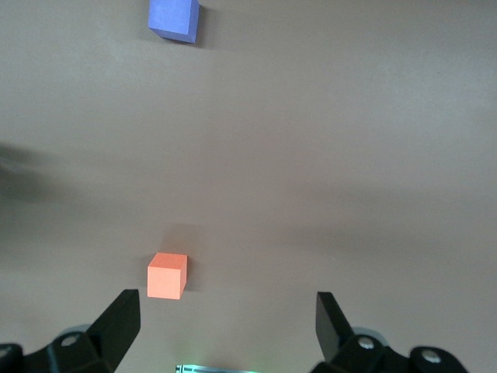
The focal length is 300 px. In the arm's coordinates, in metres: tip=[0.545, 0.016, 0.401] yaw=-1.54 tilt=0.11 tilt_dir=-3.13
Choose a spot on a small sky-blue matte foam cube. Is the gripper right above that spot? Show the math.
Small sky-blue matte foam cube: pixel (173, 19)
Where the gripper would land: (242, 170)
Offset right in the image: about -0.095 m
Offset up in the image: about 0.237 m
Image right, in the arm's axes = (cos(yaw), sin(yaw)) = (cos(-1.54), sin(-1.54)) = (0.031, -1.000)
Image up, in the arm's axes = (-sin(yaw), cos(yaw)) = (1.000, 0.031)
Move = offset right * image right + offset up * image up = -0.095 * (0.031, -1.000) + 0.237 * (1.000, 0.031) = (0.234, 0.102) m
Goal = tip + move = (0.545, 0.016) + (0.234, 0.102) = (0.779, 0.118) m
Length of the move = sqrt(0.234^2 + 0.102^2) = 0.255 m
Lined up (within 0.02 m)? 0.255 >= 0.02, so no
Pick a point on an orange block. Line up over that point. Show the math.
Orange block: pixel (166, 279)
Where the gripper would land: (242, 170)
Offset right in the image: about -0.141 m
Offset up in the image: about -0.190 m
Image right, in the arm's axes = (cos(yaw), sin(yaw)) = (cos(-1.54), sin(-1.54)) = (0.031, -1.000)
Image up, in the arm's axes = (-sin(yaw), cos(yaw)) = (1.000, 0.031)
Move = offset right * image right + offset up * image up = -0.141 * (0.031, -1.000) + (-0.190) * (1.000, 0.031) = (-0.194, 0.135) m
Goal = tip + move = (0.545, 0.016) + (-0.194, 0.135) = (0.351, 0.151) m
Length of the move = sqrt((-0.194)^2 + 0.135^2) = 0.236 m
Lined up to begin with (within 0.02 m)? 0.236 >= 0.02, so no
